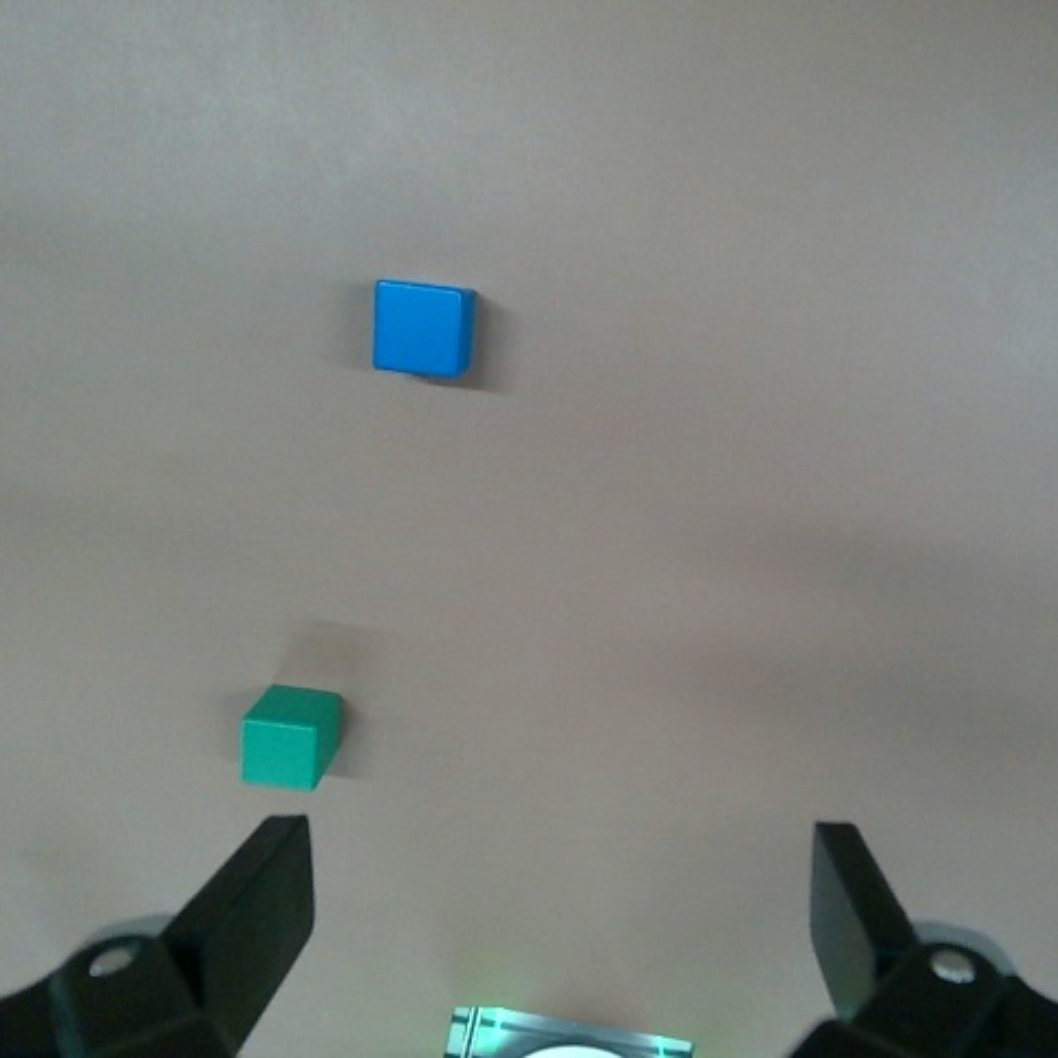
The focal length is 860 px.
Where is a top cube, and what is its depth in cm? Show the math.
Position in the image: (424, 336)
Edges: (375, 325), (470, 332)
Size in pixels = sqrt((470 - 375)**2 + (332 - 325)**2) = 95 px
Real size ~ 5.2 cm
Depth = focal length * real size / size in pixels = 860 * 5.2 / 95 = 47.1 cm
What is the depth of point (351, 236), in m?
0.509
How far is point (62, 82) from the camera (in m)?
0.484
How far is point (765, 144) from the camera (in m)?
0.498
